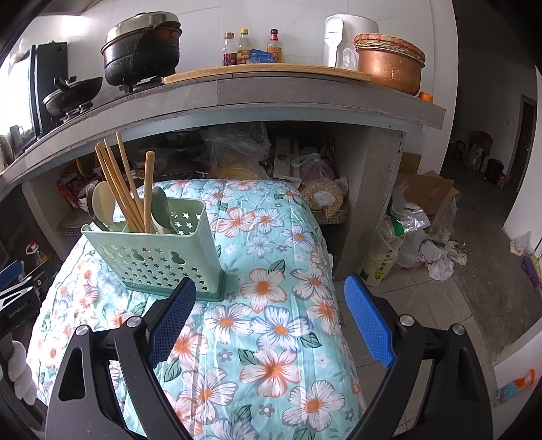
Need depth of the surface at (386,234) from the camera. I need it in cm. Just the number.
71.4

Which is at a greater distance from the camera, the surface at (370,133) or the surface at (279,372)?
surface at (370,133)

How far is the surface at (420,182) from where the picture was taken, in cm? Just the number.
74.8

